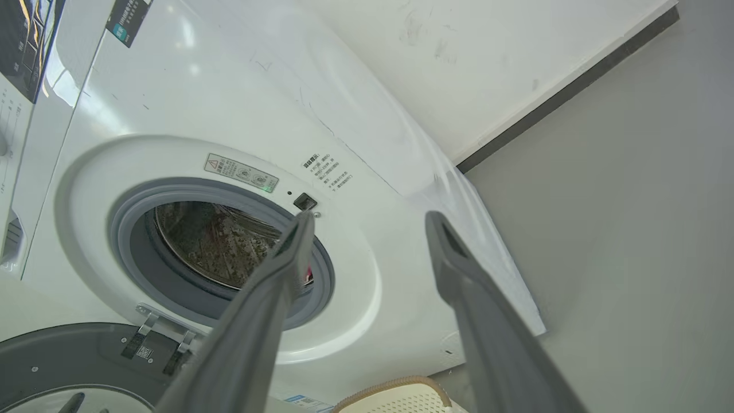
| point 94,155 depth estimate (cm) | 32.0 |
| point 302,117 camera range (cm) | 27.4 |
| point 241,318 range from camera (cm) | 6.8 |
